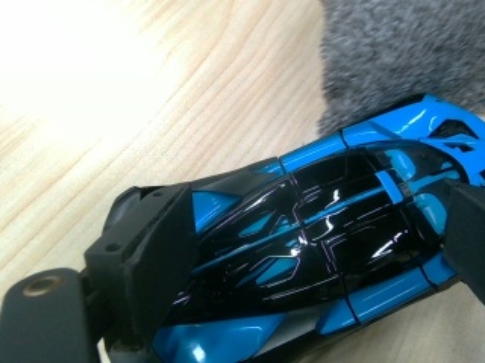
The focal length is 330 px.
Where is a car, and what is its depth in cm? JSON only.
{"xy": [320, 221], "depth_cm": 8.8}
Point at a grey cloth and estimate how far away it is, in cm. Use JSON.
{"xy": [406, 47], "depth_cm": 12.8}
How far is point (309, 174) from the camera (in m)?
0.098
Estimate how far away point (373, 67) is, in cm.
12.1
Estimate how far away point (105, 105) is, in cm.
16.5
